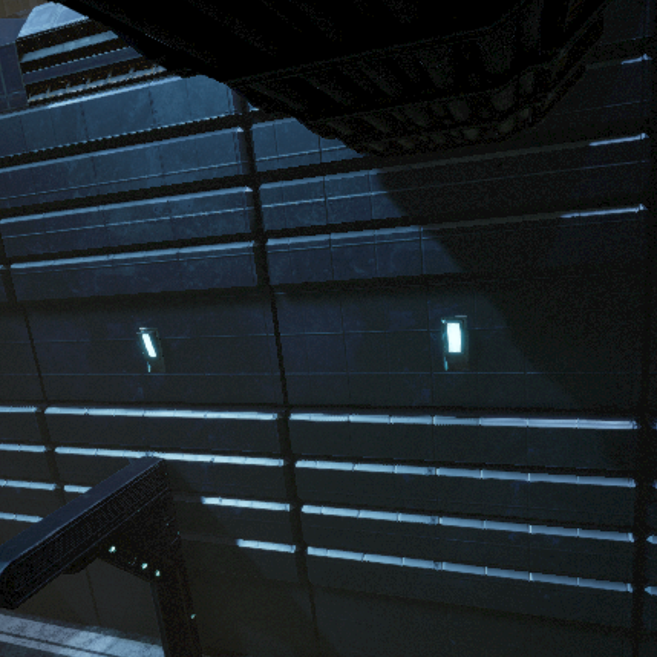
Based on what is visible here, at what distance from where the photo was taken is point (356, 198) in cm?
782

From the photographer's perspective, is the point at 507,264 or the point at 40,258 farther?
the point at 40,258

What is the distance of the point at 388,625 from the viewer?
9535mm

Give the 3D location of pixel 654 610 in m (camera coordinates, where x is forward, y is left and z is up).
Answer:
(7.41, -5.27, -4.55)

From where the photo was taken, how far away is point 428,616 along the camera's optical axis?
9.17 meters

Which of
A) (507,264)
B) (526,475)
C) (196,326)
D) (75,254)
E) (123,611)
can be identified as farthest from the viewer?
(123,611)

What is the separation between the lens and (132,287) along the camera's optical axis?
32.0ft

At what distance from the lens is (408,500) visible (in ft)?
28.1

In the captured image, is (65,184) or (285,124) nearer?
(285,124)

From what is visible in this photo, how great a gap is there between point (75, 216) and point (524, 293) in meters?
8.39

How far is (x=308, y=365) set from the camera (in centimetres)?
897

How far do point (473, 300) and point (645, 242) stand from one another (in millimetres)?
2485

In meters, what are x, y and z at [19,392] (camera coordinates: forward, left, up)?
(11.80, 7.06, -1.50)

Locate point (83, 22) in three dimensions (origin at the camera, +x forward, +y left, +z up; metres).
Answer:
(9.41, 4.40, 5.55)

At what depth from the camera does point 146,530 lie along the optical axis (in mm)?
9750

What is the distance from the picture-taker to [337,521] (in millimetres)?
9194

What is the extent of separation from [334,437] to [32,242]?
7.25 metres

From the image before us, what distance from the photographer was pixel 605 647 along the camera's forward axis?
26.4ft

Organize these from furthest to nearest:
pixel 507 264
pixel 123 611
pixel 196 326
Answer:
pixel 123 611 → pixel 196 326 → pixel 507 264

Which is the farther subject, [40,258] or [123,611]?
[123,611]

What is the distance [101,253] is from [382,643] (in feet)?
31.6

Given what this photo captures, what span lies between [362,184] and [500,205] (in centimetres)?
214

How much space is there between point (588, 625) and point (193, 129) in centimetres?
1098
